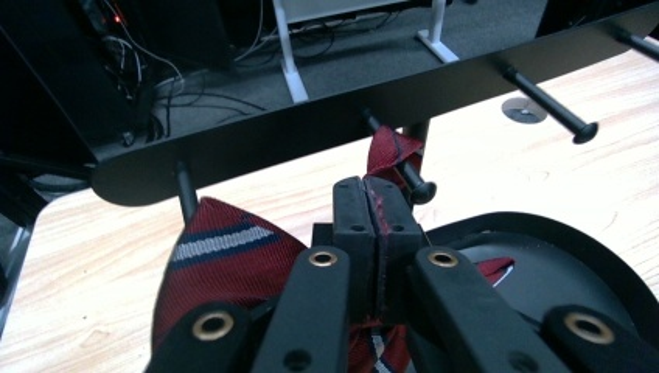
**Question:** Depth reading at the dark oval tray at (561, 264)?
**Answer:** 269 mm

**Question:** In this image, is the spot at (163, 154) over 220 mm away from the camera?
**Answer:** No

**Question:** How far apart, point to point, are the dark oval tray at (561, 264) and the black peg rack at (311, 131)?
**Answer:** 257 mm

**Question:** How far back from the spot at (473, 288) is the spot at (498, 226) along the optical axis?
**Answer:** 222 mm

**Question:** Estimate the true distance between the spot at (428, 149) and the spot at (498, 226).
**Answer:** 116 mm

**Question:** I'd like the distance from the camera to the spot at (145, 353).
**Answer:** 256 mm

**Question:** camera distance: the spot at (302, 31) less than the black peg rack at (311, 131)?
**Answer:** No

